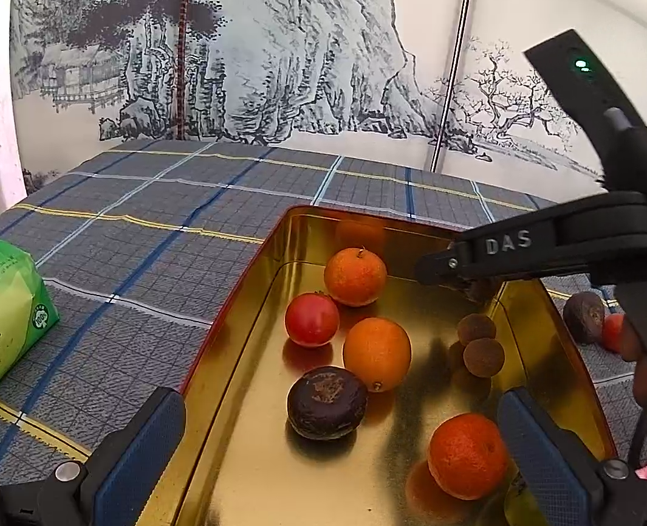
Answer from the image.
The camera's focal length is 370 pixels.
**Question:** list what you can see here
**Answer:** Orange fruits, a small red fruit, dark round fruits, a gold tray, a checked cloth, a green packet, black gripper parts and an ink-style landscape backdrop.

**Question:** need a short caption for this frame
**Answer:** A gripper reaches over a shiny gold tray of assorted fruit on a checked cloth.

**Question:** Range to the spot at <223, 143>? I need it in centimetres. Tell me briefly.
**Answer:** Around 56.6 cm.

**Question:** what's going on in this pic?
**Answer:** Gripper jaws are over a gold tray holding orange, red and dark round fruits, with another black device marked DAS at the right and a landscape painting behind.

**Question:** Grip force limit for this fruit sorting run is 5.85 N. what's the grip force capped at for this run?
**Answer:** 5.85 N

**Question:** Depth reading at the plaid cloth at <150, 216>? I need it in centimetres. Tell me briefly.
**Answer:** 33.7 cm or so.

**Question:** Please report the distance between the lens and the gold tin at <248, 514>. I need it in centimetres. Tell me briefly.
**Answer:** Roughly 12.7 cm.

